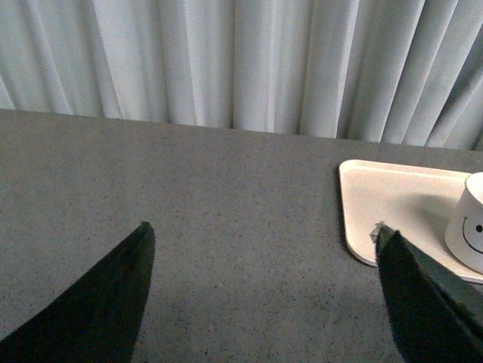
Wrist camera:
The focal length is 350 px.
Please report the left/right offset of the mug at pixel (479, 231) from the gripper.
That's 26.0 cm to the right.
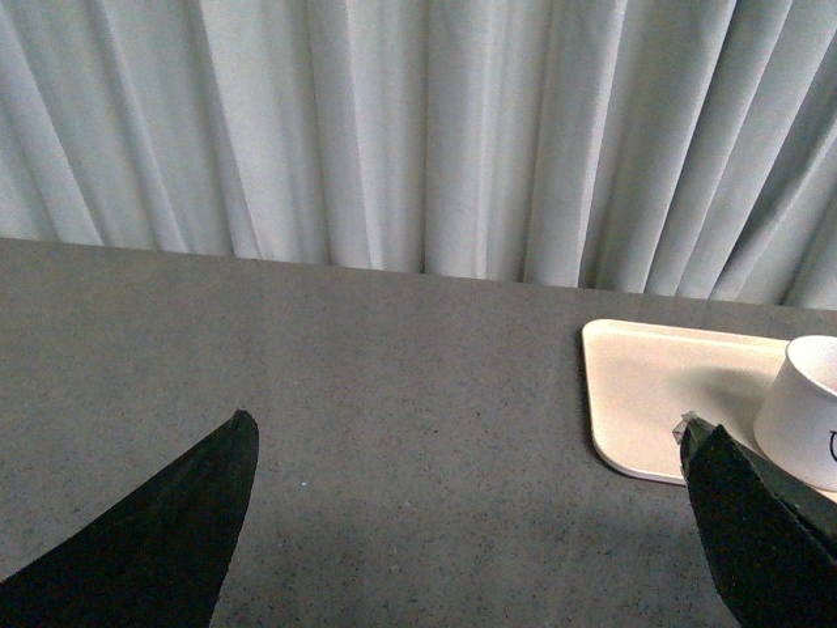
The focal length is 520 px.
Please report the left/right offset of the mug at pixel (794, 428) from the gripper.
That's 26.4 cm to the right.
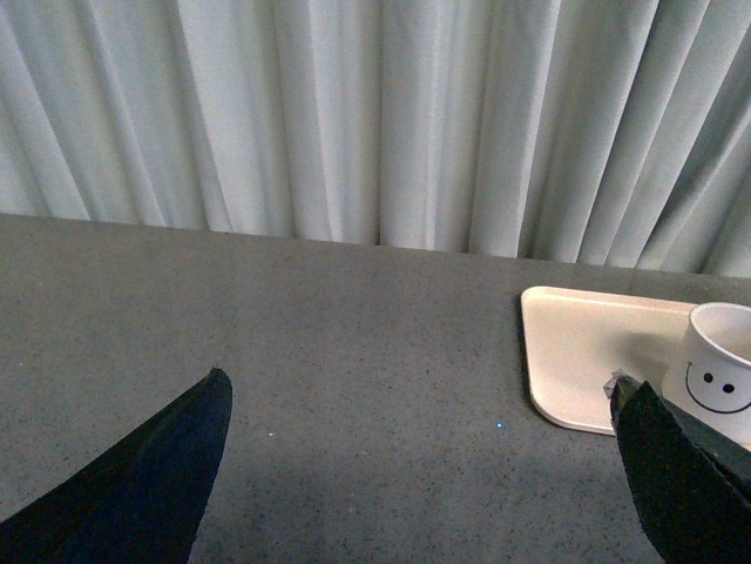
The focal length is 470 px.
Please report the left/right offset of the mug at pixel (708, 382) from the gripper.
That's 26.2 cm to the right.
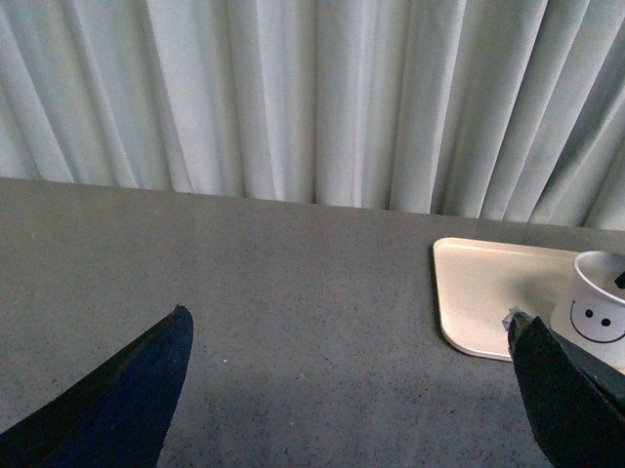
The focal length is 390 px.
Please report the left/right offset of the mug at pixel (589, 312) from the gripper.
That's 26.0 cm to the right.
